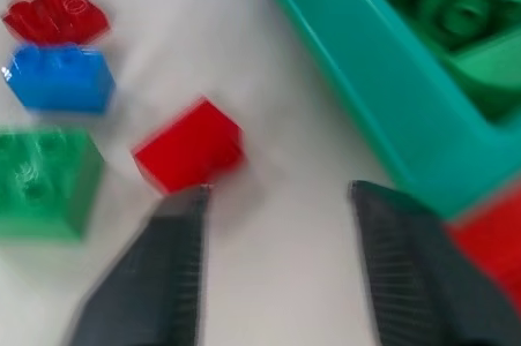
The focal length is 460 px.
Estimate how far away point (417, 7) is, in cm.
18.1
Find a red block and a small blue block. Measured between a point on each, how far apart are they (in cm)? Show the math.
Red block: at (196, 149), depth ≈ 15.9 cm
Small blue block: at (68, 77), depth ≈ 17.2 cm
Difference across the image ≈ 5.7 cm
Depth difference = 17.2 − 15.9 = 1.3 cm
Total distance = √(difference across the image² + depth difference²) = √(5.7² + 1.3²) = 5.8 cm
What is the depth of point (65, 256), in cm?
15.7
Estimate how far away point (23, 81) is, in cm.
17.2
